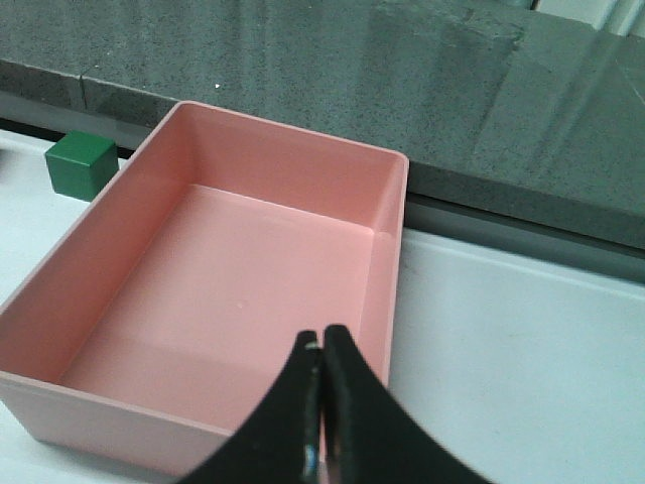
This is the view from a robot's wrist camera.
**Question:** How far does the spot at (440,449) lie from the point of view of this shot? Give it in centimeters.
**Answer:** ~6.9 cm

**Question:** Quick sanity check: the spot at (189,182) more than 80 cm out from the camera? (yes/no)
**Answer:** no

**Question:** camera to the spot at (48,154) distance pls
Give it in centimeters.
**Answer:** ~49.3 cm

